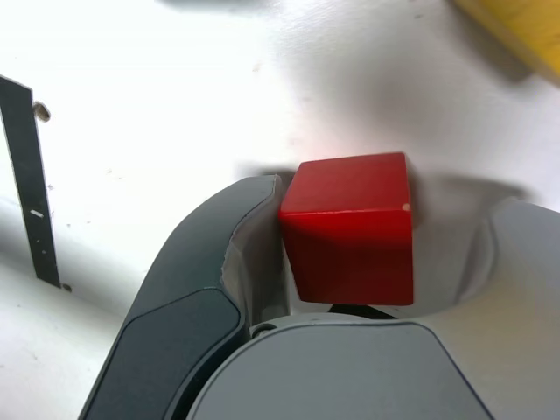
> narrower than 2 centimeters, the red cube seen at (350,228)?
nope
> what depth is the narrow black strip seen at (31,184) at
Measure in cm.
roughly 19.0 centimeters
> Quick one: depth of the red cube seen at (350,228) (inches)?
roughly 4.1 inches
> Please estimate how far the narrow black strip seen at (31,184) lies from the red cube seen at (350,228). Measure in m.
roughly 0.184 meters
